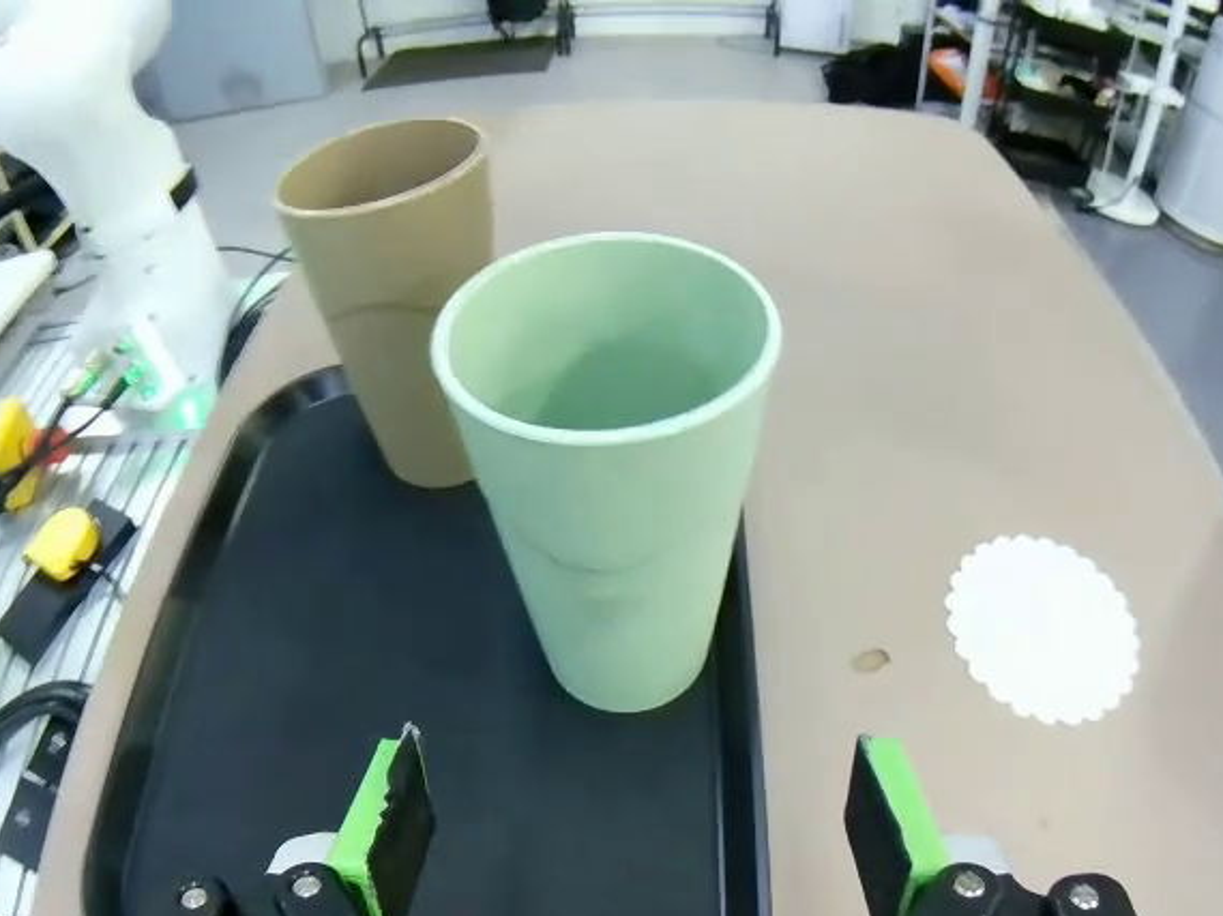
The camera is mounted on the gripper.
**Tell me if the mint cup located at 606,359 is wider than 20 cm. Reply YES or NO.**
NO

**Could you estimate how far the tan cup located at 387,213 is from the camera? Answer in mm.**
238

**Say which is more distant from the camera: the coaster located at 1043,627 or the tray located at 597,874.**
coaster

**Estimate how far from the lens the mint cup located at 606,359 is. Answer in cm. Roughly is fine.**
24

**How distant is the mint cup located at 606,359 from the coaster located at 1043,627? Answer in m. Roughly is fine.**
0.22

